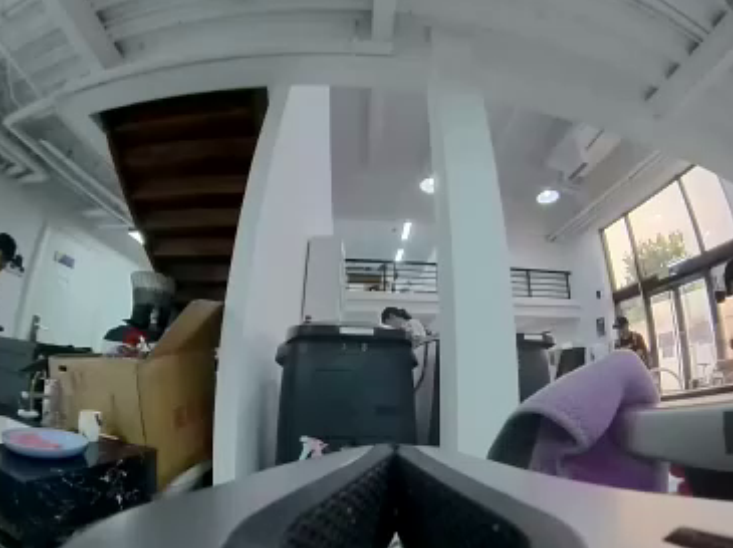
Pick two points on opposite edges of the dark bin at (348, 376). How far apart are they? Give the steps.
Physical size ≈ 52.0 cm
Opposite edges: (280, 393), (412, 393)
Size in the image = 412 - 280 = 132 px
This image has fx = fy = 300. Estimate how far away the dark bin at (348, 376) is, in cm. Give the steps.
Depth = focal length × physical size / size in the image = 300 × 52.0 / 132 = 118.2 cm
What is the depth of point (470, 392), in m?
0.906
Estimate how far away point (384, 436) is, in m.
1.110
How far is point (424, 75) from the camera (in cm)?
142.3
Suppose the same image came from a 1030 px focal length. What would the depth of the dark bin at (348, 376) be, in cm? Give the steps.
Depth = focal length × physical size / size in the image = 1030 × 52.0 / 132 = 405.8 cm
